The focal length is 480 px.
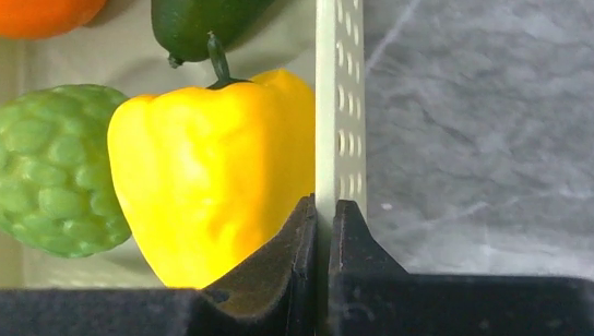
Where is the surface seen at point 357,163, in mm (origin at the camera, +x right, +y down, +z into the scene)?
(23, -2, 173)

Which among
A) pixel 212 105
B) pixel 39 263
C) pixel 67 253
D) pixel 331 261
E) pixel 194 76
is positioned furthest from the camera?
pixel 39 263

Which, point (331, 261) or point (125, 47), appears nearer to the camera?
point (331, 261)

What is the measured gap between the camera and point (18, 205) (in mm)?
195

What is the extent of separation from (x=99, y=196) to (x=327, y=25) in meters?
0.122

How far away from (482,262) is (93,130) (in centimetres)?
18.0

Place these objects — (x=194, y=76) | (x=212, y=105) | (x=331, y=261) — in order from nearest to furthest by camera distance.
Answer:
(x=331, y=261) < (x=212, y=105) < (x=194, y=76)

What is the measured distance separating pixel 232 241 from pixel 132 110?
0.056 metres

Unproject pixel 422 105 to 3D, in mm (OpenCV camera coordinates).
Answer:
(60, -30, 220)

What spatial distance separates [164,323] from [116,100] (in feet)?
0.624

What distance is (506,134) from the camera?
0.210 meters

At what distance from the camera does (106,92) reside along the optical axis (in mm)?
210

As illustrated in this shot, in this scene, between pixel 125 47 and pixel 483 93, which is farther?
pixel 125 47

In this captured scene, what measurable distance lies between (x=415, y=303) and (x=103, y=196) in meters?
0.188

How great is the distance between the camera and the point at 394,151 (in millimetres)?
226

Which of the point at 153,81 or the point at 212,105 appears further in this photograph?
the point at 153,81

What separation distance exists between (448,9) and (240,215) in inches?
5.41

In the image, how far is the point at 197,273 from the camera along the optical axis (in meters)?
0.166

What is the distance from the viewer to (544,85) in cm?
20.3

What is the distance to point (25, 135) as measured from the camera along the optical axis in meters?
0.192

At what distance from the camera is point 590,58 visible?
0.197m

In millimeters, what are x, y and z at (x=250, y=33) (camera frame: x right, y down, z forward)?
(-21, -64, 225)

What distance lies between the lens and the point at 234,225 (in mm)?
158
